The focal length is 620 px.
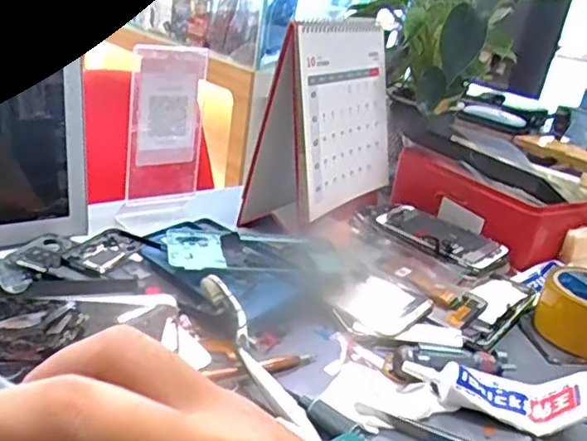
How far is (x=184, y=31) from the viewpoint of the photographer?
104.85 inches

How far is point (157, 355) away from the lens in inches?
7.69

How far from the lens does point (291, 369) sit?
0.472 metres

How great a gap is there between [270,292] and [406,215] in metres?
0.229

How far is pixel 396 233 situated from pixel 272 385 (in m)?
0.292

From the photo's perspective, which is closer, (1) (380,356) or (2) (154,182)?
(1) (380,356)

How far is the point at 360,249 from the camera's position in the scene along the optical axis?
2.060 feet

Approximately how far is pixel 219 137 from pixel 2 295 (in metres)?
2.062

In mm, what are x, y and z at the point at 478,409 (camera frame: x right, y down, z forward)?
(132, 134, 440)

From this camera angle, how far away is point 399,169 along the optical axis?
2.690ft

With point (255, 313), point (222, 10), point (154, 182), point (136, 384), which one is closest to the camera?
point (136, 384)

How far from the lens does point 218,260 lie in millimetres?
555

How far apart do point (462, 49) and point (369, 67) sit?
0.520 feet

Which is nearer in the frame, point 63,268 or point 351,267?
point 63,268

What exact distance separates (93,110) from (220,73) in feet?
6.074

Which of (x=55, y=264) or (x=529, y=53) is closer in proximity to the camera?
(x=55, y=264)

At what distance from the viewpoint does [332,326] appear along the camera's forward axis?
52.8 cm

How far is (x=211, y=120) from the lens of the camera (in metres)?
2.449

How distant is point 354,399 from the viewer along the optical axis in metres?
0.439

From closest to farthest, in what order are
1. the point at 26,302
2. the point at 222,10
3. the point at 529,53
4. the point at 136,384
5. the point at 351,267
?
the point at 136,384 → the point at 26,302 → the point at 351,267 → the point at 529,53 → the point at 222,10

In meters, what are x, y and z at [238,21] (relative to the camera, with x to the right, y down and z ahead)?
(-0.214, -0.771, 2.401)

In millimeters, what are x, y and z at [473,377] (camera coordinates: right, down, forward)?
(133, 116, 455)

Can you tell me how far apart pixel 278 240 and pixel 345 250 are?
70 mm
